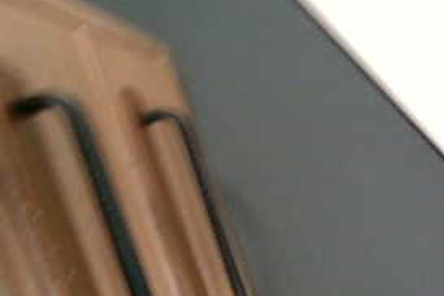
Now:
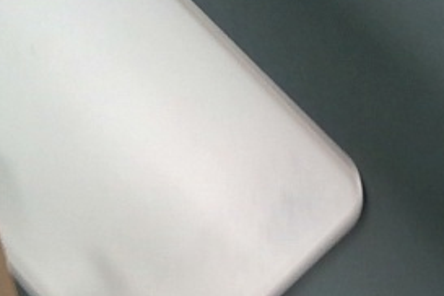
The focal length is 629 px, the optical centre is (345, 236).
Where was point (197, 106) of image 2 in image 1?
out of view
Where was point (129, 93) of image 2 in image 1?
out of view
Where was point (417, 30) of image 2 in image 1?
out of view
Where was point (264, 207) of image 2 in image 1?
out of view
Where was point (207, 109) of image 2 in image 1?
out of view
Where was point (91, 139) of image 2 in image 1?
out of view
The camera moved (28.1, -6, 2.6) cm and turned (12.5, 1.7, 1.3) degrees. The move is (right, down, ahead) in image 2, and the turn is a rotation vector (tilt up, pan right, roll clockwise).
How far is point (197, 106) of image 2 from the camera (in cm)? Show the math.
In image 1: out of view, so can't triangulate
Depth ~ 54.0 cm
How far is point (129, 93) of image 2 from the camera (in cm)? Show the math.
In image 1: out of view, so can't triangulate
Depth ~ 54.5 cm
